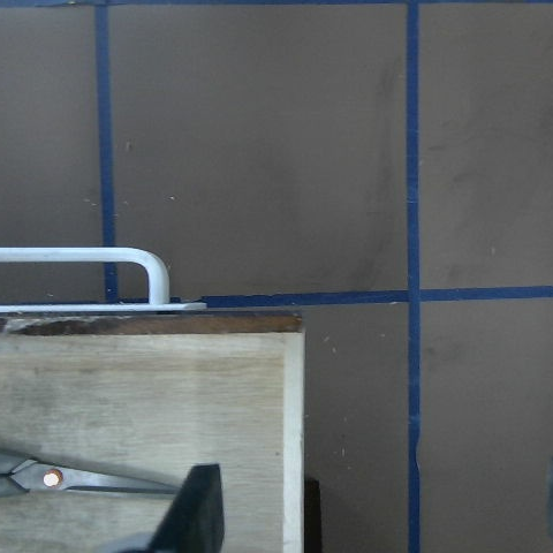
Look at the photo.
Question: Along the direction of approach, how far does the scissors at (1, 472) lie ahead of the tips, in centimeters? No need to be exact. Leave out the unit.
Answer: 14

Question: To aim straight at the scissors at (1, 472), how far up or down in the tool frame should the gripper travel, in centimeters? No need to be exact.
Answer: 7 down

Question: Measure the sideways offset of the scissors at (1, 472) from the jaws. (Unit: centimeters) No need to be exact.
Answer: 21 left

